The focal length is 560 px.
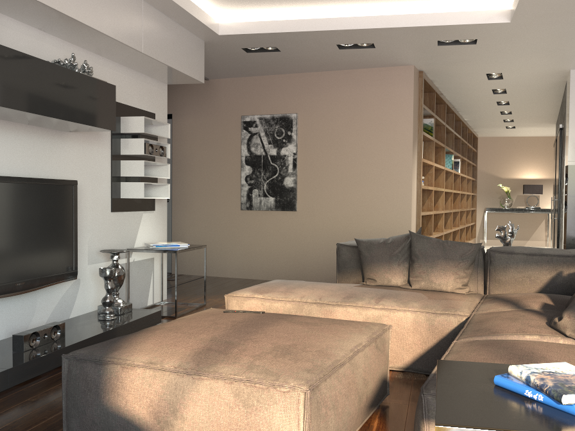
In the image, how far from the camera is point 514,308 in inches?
116

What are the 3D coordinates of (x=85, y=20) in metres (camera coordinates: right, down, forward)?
(-1.28, -1.25, 3.74)

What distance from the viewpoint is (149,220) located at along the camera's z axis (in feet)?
17.4

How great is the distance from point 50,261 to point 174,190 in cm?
375

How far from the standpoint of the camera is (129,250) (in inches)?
176

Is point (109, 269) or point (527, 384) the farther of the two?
point (109, 269)

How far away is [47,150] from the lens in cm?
400

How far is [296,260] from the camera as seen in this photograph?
6.81 m

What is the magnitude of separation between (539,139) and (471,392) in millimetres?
12486

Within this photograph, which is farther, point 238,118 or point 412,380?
point 238,118

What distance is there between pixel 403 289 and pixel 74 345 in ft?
6.69

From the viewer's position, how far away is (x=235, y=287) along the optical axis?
639 cm

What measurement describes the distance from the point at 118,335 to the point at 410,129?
3800 millimetres

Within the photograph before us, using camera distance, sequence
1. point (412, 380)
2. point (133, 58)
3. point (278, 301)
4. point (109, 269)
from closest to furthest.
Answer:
1. point (412, 380)
2. point (278, 301)
3. point (109, 269)
4. point (133, 58)

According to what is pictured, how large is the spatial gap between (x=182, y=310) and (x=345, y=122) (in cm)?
286

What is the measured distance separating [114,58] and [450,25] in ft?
9.15

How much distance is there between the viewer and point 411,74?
6.18m

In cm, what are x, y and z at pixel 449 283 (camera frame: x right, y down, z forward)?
(103, 43, 350)

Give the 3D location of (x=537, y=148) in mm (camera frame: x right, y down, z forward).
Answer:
(5658, -1522, 12371)

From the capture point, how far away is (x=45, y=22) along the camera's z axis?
3723 millimetres

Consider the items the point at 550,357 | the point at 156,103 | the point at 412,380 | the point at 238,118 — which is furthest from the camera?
the point at 238,118

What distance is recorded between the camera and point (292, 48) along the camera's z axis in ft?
18.5

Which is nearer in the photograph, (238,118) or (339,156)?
(339,156)
